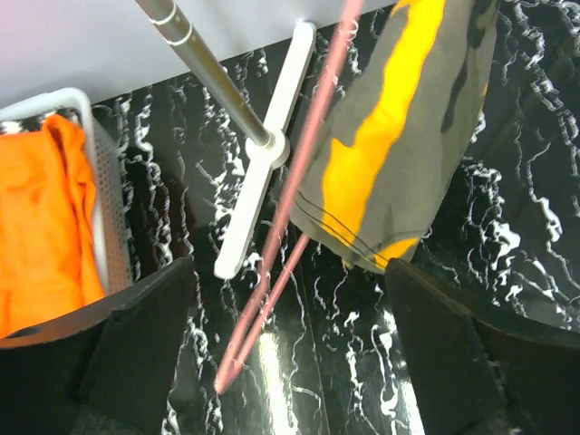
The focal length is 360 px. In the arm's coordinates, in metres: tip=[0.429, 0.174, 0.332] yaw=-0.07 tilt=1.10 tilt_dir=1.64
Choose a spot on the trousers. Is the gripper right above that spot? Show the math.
Trousers: at (398, 136)
Going straight down, the gripper lands at: (358, 287)
Error right in the image: about 0.051 m
Error up in the image: about 0.088 m
Image right, in the arm's axes = (cos(yaw), sin(yaw)) = (cos(-0.07), sin(-0.07)) = (0.998, -0.070)
Image up, in the arm's axes = (-sin(yaw), cos(yaw)) = (0.070, 0.998)
Move = error right * image right + error up * image up = 0.051 * (0.998, -0.070) + 0.088 * (0.070, 0.998) = (0.057, 0.084) m
Target = tip + move = (0.429, 0.174) + (0.057, 0.084) = (0.486, 0.258) m
Length of the move = sqrt(0.057^2 + 0.084^2) = 0.102 m
Lined up (within 0.02 m)? 0.102 >= 0.02, so no
